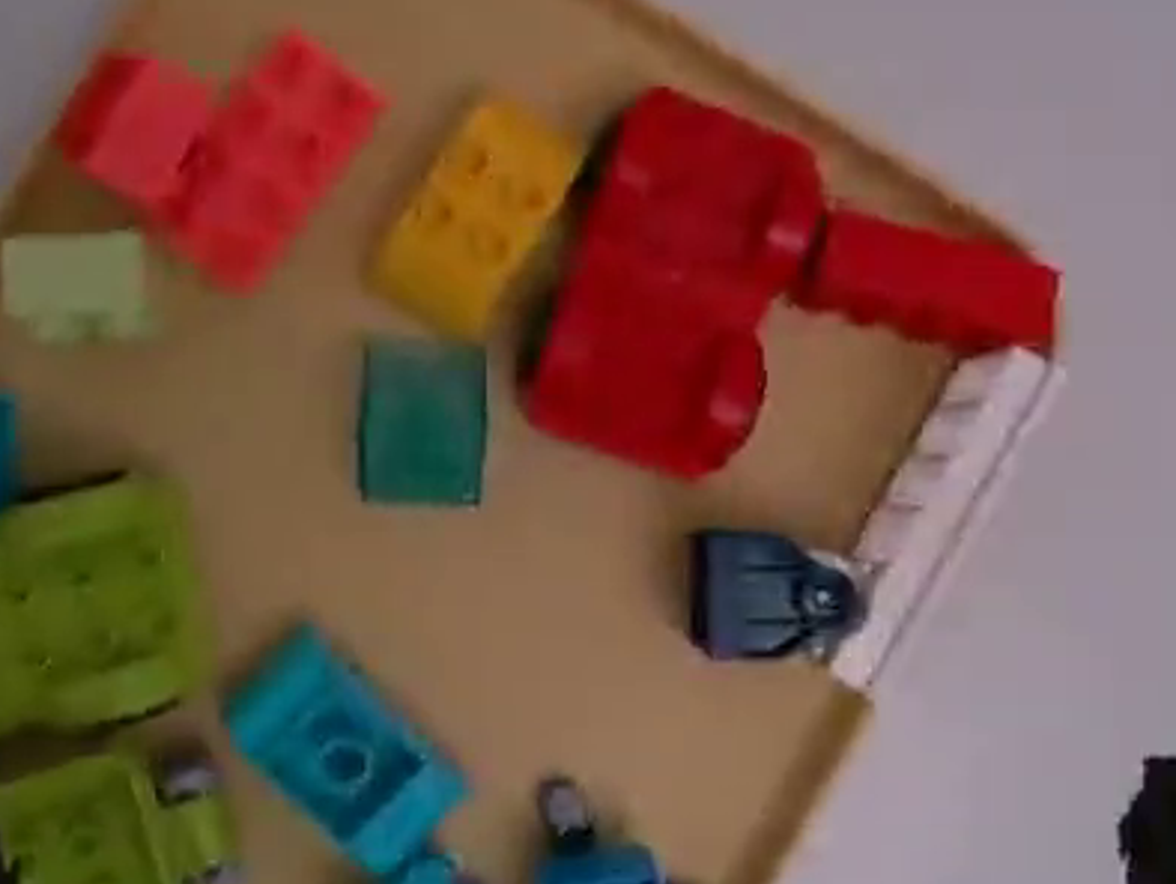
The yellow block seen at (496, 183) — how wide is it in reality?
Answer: Approximately 3.2 centimetres
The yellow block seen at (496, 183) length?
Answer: Approximately 6.0 centimetres
